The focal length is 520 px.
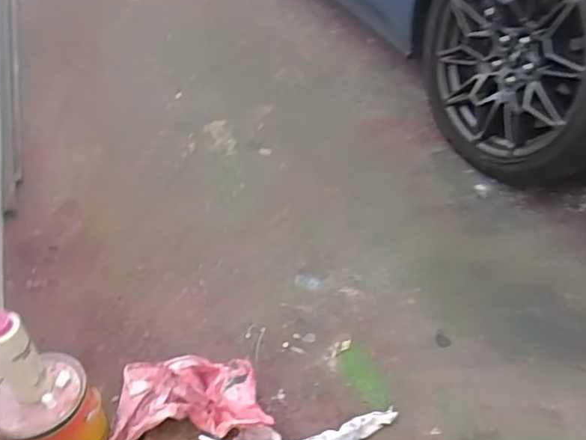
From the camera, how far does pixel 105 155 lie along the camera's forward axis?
181.3 cm

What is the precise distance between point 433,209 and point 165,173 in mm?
829

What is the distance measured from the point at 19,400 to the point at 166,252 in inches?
22.45

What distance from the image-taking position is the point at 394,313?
121.0 cm

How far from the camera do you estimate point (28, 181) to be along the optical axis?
1.646m

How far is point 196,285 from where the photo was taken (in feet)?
4.201

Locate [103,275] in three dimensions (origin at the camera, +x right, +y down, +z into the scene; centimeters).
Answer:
(-48.1, 14.0, 131.2)

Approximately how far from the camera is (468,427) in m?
1.009

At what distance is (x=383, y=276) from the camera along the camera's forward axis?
1.285 m

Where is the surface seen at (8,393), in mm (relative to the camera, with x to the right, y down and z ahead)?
(-483, 294, 865)

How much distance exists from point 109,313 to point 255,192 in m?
0.586

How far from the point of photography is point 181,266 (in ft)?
4.325

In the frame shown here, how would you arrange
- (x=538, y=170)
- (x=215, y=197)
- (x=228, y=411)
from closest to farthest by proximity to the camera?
(x=228, y=411), (x=538, y=170), (x=215, y=197)

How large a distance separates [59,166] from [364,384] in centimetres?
122.3

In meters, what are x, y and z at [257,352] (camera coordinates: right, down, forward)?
(-0.079, 0.292, 1.134)

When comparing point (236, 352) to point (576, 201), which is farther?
point (576, 201)

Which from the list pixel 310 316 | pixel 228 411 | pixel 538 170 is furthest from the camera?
pixel 538 170

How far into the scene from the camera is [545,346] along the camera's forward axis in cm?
116.0

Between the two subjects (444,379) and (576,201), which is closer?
(444,379)

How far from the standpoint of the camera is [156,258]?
135.3 centimetres

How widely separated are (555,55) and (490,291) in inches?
23.92

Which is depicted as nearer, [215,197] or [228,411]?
[228,411]

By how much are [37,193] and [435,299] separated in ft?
3.980
